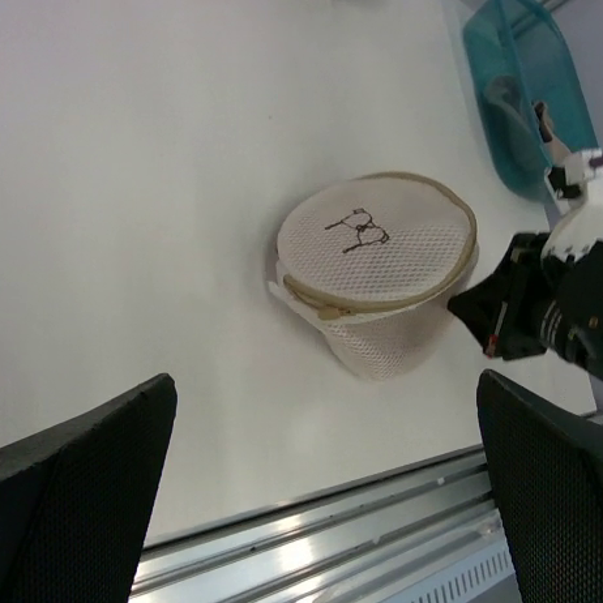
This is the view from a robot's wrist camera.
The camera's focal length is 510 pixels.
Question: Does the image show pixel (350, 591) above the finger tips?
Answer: No.

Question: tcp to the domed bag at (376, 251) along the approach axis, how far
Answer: Looks like 206 millimetres.

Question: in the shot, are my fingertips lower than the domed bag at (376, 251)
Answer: Yes.

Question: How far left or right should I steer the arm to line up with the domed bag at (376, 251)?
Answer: 40 millimetres to the right, more or less.

